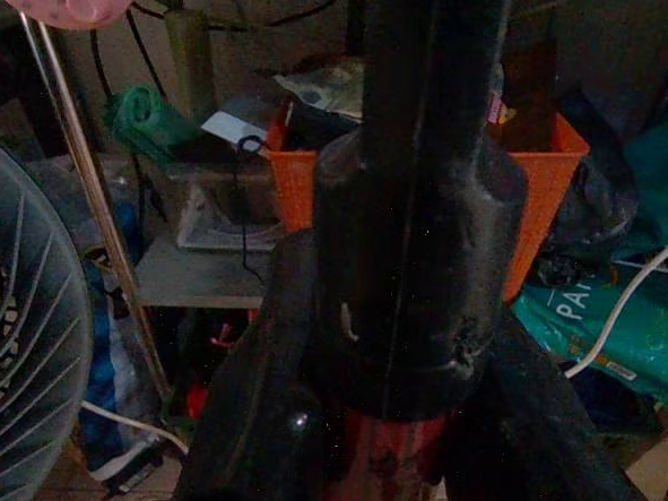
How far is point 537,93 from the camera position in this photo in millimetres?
525

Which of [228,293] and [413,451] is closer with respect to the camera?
[413,451]

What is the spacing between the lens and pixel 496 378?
0.061 metres

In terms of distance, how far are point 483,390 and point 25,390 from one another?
267 millimetres

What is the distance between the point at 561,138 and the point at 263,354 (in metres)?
0.494

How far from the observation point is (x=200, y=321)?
2.734ft

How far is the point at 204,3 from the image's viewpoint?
2.291 feet

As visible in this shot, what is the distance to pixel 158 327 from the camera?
2.316 feet

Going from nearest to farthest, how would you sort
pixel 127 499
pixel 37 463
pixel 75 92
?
1. pixel 37 463
2. pixel 75 92
3. pixel 127 499

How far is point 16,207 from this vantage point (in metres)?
0.228

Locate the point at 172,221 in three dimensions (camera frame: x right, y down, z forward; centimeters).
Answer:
(-23.9, -4.3, 68.8)

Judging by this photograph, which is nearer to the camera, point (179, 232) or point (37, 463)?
point (37, 463)

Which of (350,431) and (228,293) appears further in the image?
(228,293)

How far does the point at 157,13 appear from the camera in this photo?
677 mm

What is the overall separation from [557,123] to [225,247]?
18.06 inches

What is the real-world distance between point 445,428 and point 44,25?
451mm

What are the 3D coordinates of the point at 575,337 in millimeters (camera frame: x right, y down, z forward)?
(276, 99, 519)

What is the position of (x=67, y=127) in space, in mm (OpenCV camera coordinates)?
(-264, -122, 460)

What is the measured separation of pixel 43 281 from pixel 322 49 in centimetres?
64.1

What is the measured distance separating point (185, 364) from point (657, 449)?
0.749 meters

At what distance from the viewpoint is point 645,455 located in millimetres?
686

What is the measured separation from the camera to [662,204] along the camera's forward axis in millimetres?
574

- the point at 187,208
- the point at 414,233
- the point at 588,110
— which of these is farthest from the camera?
the point at 187,208
